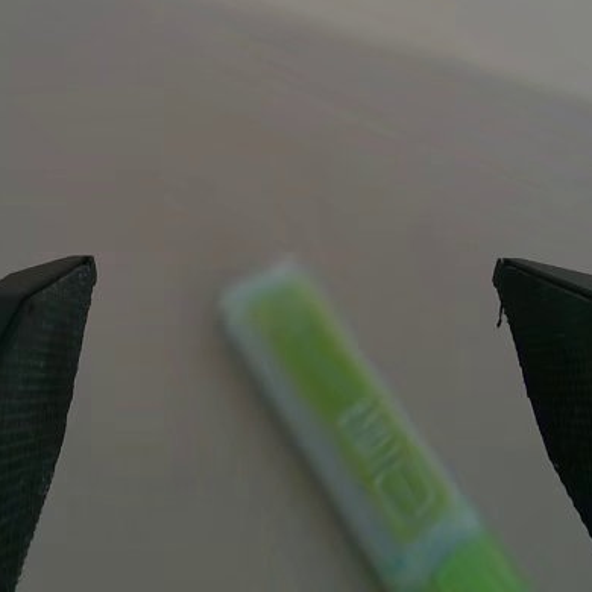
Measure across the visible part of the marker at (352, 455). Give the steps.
Physical size ≈ 2.9 cm
Opposite edges: (317, 479), (408, 419)
Size in pixels = √((408 − 317)² + (479 − 419)²) = 109 px
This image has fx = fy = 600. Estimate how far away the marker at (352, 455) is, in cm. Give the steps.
Distance = focal length × physical size / size in pixels = 600 × 2.9 / 109 = 16.0 cm
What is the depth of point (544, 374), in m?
0.09
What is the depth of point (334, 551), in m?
0.14
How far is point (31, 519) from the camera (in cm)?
7.3
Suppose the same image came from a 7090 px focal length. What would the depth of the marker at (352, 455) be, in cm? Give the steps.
Distance = focal length × physical size / size in pixels = 7090 × 2.9 / 109 = 188.6 cm
